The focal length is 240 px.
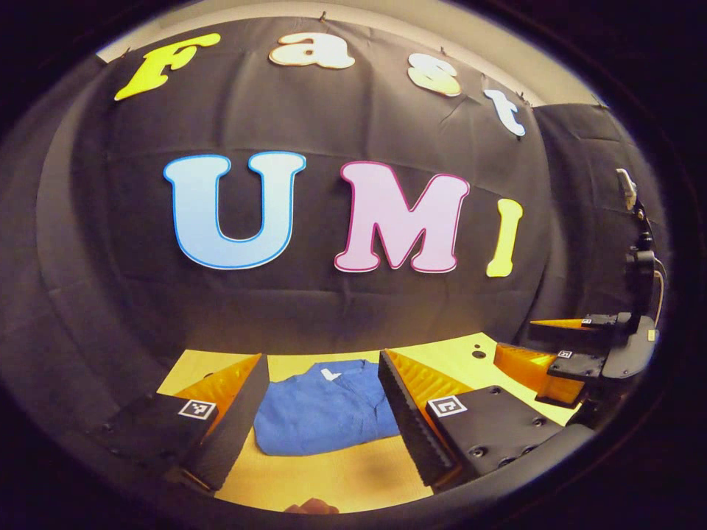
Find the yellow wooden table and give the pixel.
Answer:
(364,478)

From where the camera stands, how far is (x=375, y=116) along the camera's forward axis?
448 mm

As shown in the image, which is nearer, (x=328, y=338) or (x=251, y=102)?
(x=251, y=102)

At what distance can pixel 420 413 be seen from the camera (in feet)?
0.23

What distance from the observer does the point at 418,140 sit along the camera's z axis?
500mm

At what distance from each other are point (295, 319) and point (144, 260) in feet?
1.40

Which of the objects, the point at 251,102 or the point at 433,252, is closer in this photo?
the point at 251,102

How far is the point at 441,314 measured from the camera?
2.354 ft

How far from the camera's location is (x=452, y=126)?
0.51 metres

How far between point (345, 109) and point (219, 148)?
293 millimetres

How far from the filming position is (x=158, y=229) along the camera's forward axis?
0.39m

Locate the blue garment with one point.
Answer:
[324, 408]

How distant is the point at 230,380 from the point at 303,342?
563 mm

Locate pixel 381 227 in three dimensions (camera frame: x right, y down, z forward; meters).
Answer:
(0.067, -0.100, 0.541)

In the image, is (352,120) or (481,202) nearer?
(352,120)

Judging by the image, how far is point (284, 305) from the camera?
0.55 meters

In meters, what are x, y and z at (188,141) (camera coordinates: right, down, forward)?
(-0.330, -0.303, 0.339)

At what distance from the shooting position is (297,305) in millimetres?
564

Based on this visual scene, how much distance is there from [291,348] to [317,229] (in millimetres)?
387
